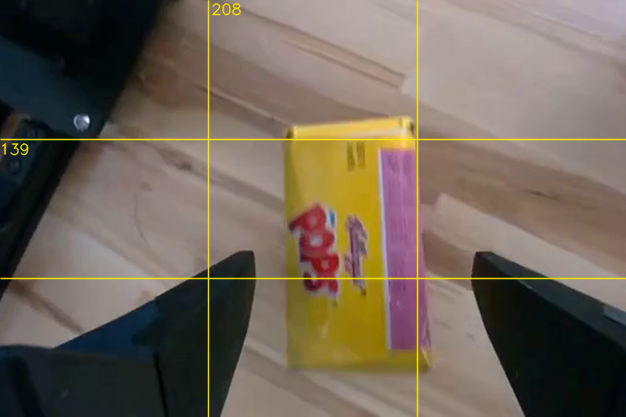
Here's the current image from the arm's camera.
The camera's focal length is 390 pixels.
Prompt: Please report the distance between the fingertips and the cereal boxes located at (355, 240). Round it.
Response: 0.01 m.

